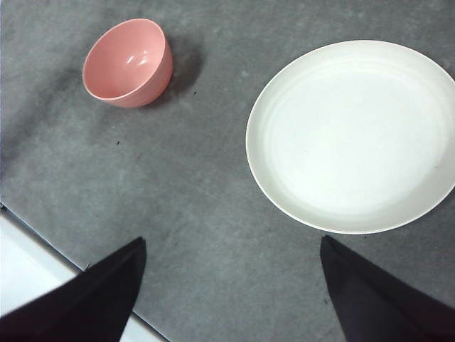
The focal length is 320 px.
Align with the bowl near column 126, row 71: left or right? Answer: Left
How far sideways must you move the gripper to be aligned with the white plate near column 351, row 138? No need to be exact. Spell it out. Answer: Right: five inches
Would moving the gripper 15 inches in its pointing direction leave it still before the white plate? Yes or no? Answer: No
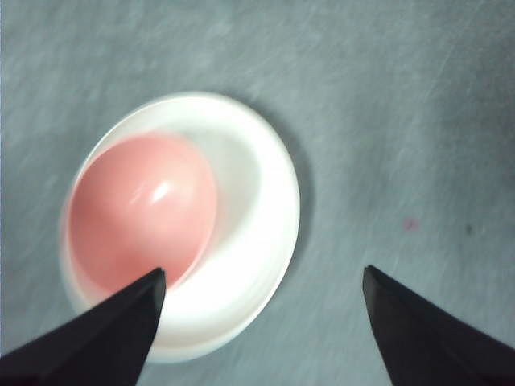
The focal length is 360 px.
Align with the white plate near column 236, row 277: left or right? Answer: Left
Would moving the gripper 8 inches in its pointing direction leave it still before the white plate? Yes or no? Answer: No
